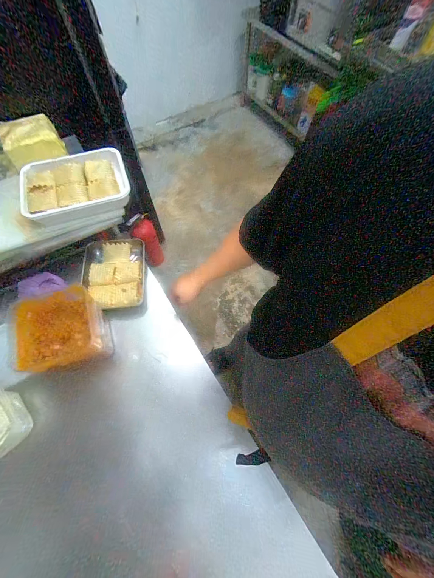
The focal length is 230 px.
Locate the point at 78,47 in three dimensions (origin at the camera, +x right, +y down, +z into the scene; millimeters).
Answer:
(-404, -702, 663)

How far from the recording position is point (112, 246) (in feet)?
2.53

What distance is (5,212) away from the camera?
672 millimetres

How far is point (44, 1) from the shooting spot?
0.57m

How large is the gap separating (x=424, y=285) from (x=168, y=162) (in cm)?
197.7

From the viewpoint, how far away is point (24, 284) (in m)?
0.68

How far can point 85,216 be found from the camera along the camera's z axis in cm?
66.5

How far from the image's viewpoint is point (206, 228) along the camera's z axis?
167.0 cm

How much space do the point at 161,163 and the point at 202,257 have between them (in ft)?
2.76

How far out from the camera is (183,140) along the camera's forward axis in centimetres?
182.7

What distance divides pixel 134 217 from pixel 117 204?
563mm

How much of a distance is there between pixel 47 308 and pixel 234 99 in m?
2.08

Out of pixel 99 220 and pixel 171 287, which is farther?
pixel 171 287

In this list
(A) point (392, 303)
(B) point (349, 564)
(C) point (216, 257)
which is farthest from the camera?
(C) point (216, 257)

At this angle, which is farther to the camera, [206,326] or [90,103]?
[206,326]

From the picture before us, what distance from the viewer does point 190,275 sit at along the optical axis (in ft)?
5.12

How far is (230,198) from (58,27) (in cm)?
123.7

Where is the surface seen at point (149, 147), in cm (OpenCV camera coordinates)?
(-52.8, -111.0, 178.6)

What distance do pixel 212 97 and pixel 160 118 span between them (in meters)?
0.44

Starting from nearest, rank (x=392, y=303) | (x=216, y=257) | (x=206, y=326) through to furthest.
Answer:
(x=392, y=303) < (x=206, y=326) < (x=216, y=257)

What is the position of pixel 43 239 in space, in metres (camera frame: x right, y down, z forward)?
(-0.503, -0.144, 0.662)

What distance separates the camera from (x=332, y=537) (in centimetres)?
52.1

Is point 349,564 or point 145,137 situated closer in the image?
point 349,564
